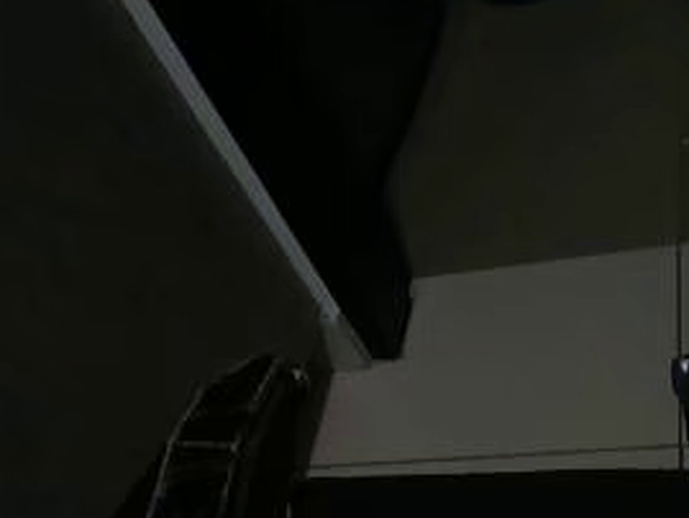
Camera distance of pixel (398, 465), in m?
about 1.056 metres
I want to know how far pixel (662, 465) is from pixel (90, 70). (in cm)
about 60.2 centimetres
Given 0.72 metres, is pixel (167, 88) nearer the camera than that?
no
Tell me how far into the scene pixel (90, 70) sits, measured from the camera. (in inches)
about 33.1 inches
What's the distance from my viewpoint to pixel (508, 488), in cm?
about 98.3 centimetres
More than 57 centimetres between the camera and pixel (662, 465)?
yes
